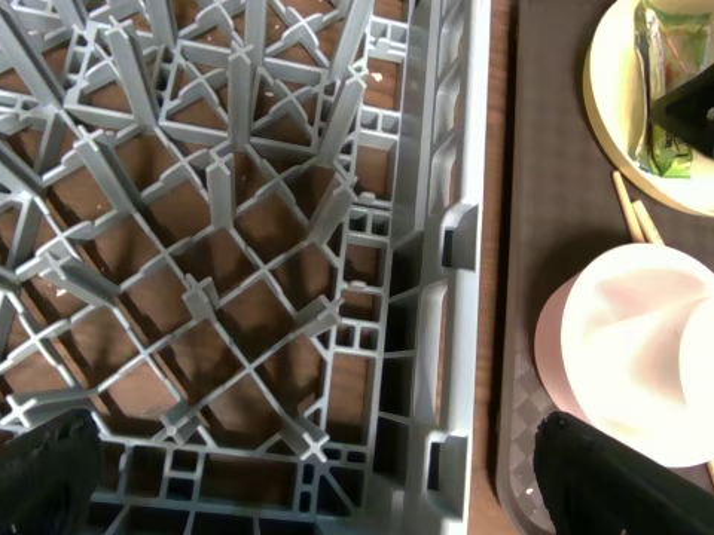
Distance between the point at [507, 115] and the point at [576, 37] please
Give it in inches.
3.6 inches

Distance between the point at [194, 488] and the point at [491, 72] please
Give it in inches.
12.9 inches

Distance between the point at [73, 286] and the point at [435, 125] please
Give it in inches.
7.6 inches

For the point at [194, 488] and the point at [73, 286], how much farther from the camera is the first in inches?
1.4 inches

